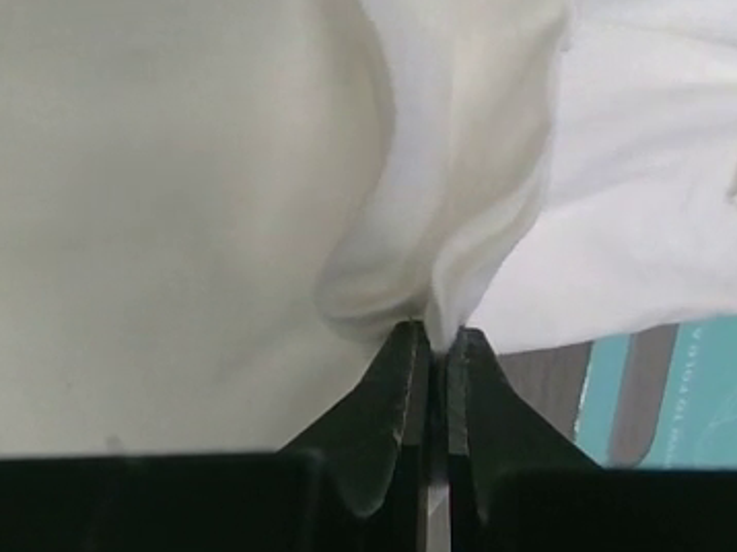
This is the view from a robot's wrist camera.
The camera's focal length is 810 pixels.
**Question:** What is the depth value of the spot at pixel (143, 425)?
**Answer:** 6.8 inches.

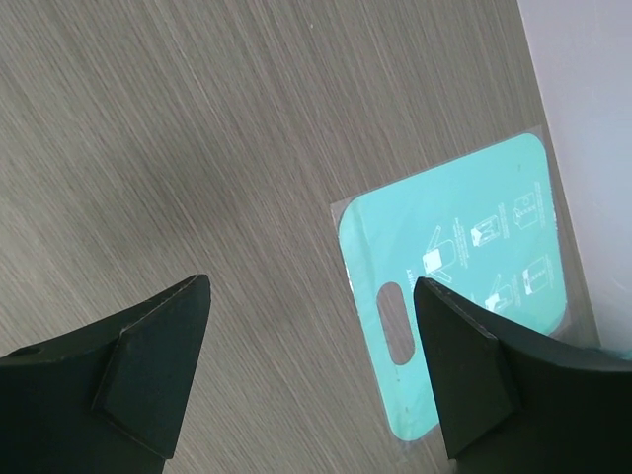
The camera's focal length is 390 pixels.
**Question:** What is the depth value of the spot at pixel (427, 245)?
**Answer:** 14.6 inches.

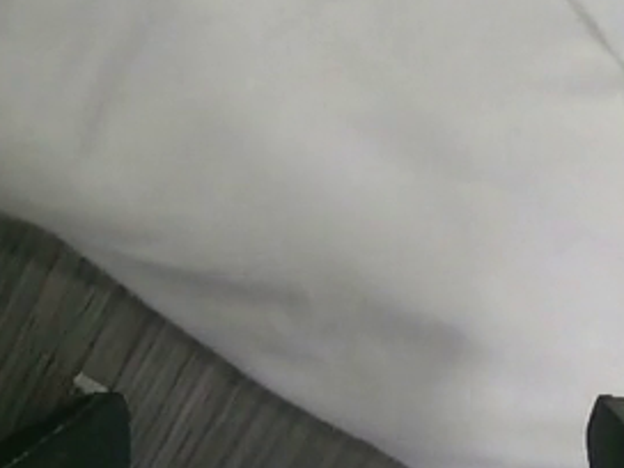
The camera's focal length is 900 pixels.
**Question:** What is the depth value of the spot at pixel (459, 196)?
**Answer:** 6.9 inches.

